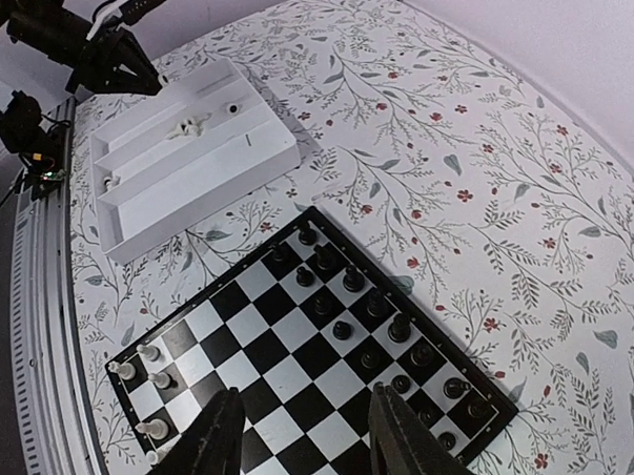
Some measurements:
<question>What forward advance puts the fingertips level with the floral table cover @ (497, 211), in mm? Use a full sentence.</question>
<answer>Counting only the direction the gripper points, the floral table cover @ (497, 211) is ahead of the jaw tips by 249 millimetres.</answer>
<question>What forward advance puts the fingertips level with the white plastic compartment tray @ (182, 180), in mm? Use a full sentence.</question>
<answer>Counting only the direction the gripper points, the white plastic compartment tray @ (182, 180) is ahead of the jaw tips by 371 millimetres.</answer>
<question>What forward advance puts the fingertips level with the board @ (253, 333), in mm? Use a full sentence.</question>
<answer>Counting only the direction the gripper points, the board @ (253, 333) is ahead of the jaw tips by 176 millimetres.</answer>
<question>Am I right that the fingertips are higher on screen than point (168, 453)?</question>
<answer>Yes.</answer>
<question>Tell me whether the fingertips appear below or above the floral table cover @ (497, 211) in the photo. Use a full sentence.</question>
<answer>In the photo, the fingertips are below the floral table cover @ (497, 211).</answer>
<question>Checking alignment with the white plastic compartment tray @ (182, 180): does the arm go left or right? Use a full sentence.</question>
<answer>In this image, the white plastic compartment tray @ (182, 180) sits on the gripper's left.</answer>
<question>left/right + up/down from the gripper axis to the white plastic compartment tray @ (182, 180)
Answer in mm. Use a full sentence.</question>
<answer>The sideways and vertical offset from the gripper's axis to the white plastic compartment tray @ (182, 180) is 153 millimetres left and 58 millimetres down.</answer>
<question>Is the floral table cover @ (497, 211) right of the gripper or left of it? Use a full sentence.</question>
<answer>In this image, the floral table cover @ (497, 211) sits on the gripper's right.</answer>
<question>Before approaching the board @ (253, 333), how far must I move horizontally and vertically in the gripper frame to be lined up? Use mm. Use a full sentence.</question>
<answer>In the end effector's frame, pointing the fingers straight at the board @ (253, 333) calls for a shift of 41 millimetres left and 137 millimetres down.</answer>
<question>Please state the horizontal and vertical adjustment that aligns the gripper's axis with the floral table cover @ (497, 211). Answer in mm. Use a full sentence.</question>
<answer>To line the gripper up with the floral table cover @ (497, 211) in its own frame, it should move 210 millimetres right and 50 millimetres down.</answer>
